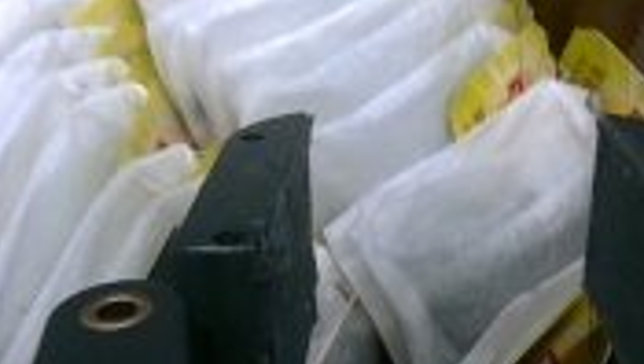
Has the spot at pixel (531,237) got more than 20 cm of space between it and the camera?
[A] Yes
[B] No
B
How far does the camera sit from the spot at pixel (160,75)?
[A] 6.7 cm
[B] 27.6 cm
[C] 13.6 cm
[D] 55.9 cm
C
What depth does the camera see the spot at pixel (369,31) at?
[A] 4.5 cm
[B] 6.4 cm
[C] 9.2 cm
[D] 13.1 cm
D
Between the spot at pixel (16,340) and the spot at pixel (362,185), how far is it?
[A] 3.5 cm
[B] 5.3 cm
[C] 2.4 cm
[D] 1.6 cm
B
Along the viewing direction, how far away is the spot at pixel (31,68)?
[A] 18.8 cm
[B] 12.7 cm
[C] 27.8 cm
B
